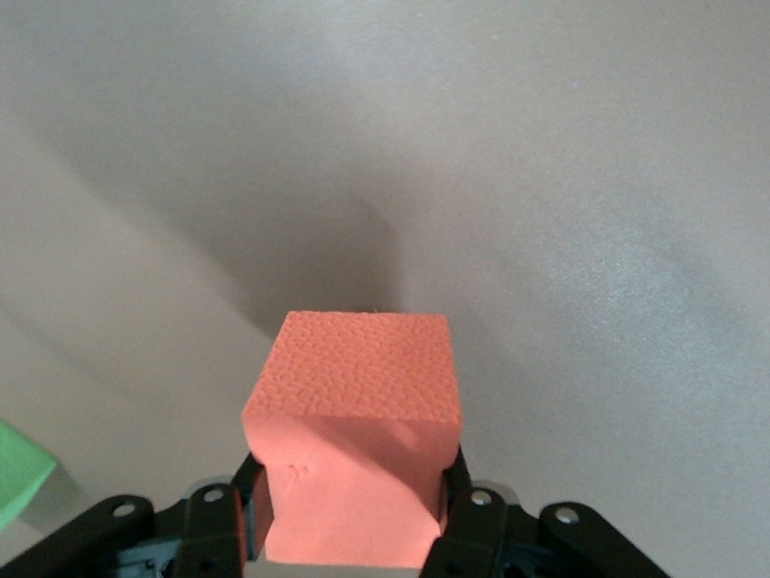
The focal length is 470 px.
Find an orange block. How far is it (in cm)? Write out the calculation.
Location: (354, 420)
Endpoints: (246, 437), (458, 441)
Apparent size = sqrt((458 - 246)^2 + (441 - 437)^2) = 212 px
Real size: about 5.8 cm
Distance = focal length * real size / apparent size = 470 * 5.8 / 212 = 12.9 cm
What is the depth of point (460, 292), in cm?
22.1
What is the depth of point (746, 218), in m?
0.20
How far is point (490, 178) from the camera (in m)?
0.20
